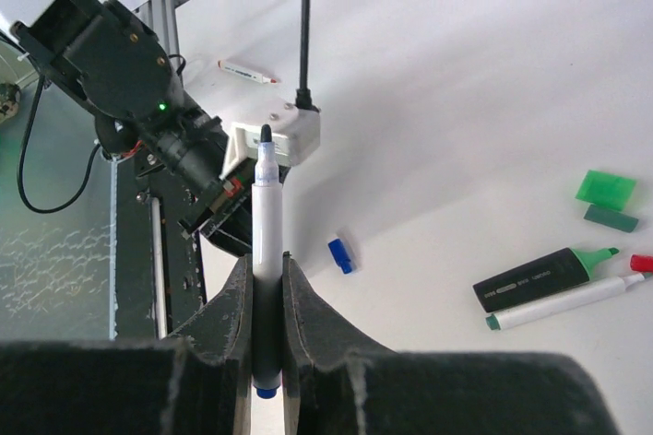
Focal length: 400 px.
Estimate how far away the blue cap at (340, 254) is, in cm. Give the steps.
Physical size ≈ 3.3 cm
Edge pixels: (333, 240), (349, 272)
Size in pixels = sqrt((349 - 333)^2 + (272 - 240)^2) = 36 px
Distance from the camera = focal length * physical size / size in pixels = 400 * 3.3 / 36 = 36.7 cm
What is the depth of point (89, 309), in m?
0.490
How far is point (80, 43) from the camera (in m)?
0.244
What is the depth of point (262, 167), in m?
0.115
